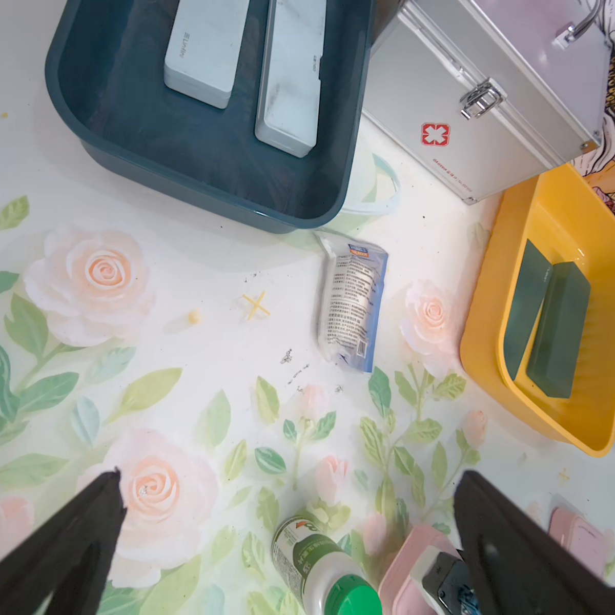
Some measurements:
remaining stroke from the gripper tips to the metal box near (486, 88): 349 millimeters.
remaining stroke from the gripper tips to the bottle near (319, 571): 83 millimeters.
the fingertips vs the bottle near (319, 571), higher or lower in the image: Higher.
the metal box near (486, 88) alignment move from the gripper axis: 201 millimeters to the right, 108 millimeters up.
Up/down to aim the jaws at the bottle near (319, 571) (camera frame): Down.
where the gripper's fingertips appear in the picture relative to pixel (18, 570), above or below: Above.
